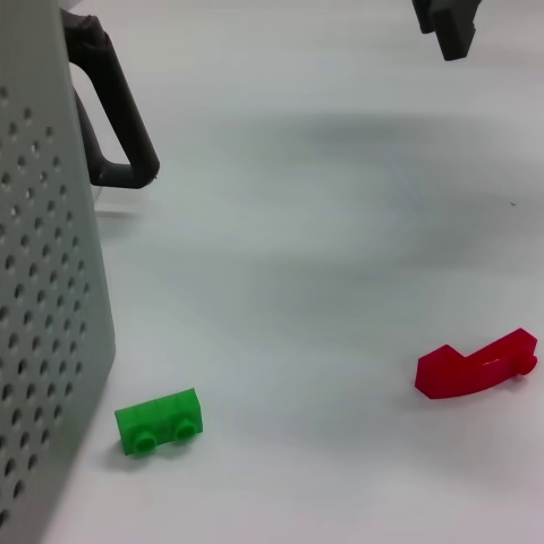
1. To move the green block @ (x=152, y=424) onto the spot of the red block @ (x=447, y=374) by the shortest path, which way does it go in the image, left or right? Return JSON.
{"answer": "right"}
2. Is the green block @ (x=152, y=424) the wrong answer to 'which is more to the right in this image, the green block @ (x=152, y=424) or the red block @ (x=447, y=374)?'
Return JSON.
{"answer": "yes"}
